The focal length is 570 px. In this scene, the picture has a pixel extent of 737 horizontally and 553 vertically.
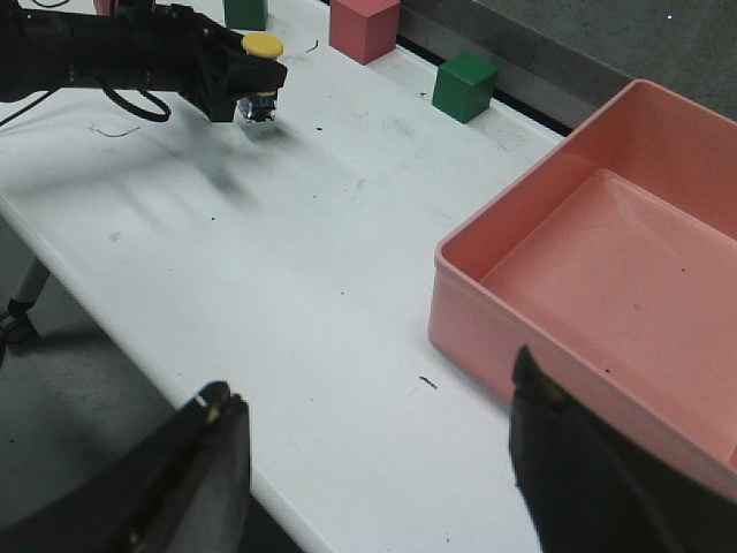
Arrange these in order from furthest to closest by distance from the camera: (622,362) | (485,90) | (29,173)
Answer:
(485,90), (29,173), (622,362)

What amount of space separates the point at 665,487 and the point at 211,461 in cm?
6.7

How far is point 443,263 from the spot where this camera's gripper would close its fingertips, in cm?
25.8

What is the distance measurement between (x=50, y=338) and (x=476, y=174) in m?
1.055

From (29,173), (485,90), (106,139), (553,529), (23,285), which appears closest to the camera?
(553,529)

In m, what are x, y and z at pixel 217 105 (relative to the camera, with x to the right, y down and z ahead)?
(-0.128, -0.136, 0.492)

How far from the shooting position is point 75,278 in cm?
46.2

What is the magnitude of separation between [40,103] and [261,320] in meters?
0.358

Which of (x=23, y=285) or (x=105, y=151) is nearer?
(x=105, y=151)

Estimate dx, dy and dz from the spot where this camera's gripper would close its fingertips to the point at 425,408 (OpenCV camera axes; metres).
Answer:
(0.041, 0.074, 0.297)

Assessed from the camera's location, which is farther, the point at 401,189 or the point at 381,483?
the point at 401,189

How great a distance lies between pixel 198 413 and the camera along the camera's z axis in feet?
0.314

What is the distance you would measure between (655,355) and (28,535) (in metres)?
0.474

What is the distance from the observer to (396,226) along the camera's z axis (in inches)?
20.69

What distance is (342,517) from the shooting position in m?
0.364

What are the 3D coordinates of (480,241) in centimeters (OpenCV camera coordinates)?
(8.8, -1.7, 43.1)

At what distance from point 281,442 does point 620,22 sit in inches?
20.70

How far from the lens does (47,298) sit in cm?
128.3

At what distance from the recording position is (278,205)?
1.739 feet

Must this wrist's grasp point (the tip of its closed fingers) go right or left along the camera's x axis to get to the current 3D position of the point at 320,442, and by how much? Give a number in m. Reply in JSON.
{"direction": "left", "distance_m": 0.034}

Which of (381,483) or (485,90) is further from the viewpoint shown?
(485,90)

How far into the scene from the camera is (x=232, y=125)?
0.594 meters

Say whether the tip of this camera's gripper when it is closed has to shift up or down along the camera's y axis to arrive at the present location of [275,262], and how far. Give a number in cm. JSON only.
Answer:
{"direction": "up", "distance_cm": 3.3}

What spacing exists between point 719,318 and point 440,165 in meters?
0.283

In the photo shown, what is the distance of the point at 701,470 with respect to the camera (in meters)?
0.313

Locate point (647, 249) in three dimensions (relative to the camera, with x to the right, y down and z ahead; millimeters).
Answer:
(257, -12, 520)

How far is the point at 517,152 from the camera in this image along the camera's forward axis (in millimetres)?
596
